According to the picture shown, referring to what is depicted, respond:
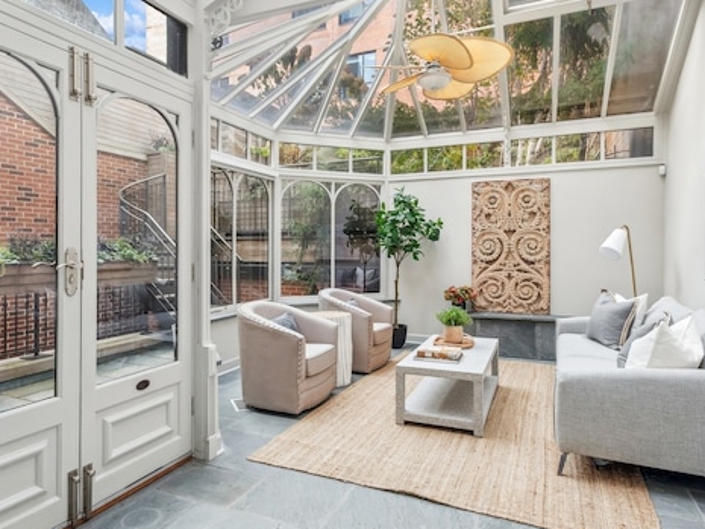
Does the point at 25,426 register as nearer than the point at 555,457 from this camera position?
Yes

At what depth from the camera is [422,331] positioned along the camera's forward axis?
22.0 feet

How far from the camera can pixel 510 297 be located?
6.15 meters

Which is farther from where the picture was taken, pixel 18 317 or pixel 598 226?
pixel 598 226

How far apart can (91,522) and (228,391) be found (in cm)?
208

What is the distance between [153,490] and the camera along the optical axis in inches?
102

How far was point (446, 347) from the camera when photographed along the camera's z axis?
397cm

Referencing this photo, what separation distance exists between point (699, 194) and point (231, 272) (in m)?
4.70

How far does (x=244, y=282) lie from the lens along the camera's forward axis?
566 cm

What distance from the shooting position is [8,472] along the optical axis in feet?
6.58

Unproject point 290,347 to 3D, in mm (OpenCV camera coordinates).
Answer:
(-485, 640, 3642)

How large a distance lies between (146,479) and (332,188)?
15.3 ft

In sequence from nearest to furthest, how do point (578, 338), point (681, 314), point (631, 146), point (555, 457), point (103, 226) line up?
point (103, 226), point (555, 457), point (681, 314), point (578, 338), point (631, 146)

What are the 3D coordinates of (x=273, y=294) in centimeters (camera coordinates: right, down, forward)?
(-103, 38, 606)

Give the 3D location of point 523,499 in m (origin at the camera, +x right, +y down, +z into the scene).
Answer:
(0.90, 1.23, 2.54)

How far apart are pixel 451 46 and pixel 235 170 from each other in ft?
10.6

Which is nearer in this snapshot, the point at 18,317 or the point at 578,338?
the point at 18,317

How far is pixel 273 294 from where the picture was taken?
6.06m

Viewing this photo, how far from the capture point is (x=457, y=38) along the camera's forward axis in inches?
108

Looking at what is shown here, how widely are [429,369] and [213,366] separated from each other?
155 cm

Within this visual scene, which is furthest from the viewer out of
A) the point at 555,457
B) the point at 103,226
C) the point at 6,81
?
the point at 555,457

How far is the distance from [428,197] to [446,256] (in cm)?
88

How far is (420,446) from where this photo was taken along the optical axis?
3196 millimetres
